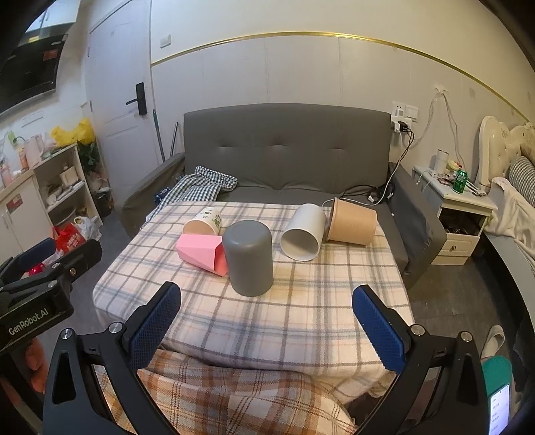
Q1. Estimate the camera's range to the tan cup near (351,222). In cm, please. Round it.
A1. about 35 cm

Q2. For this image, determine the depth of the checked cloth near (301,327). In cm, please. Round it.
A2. about 26 cm

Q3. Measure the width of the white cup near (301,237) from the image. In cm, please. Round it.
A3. about 6 cm

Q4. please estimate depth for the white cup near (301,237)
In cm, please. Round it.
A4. about 39 cm

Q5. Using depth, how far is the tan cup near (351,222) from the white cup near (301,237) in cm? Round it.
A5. about 10 cm

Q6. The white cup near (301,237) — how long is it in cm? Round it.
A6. about 11 cm

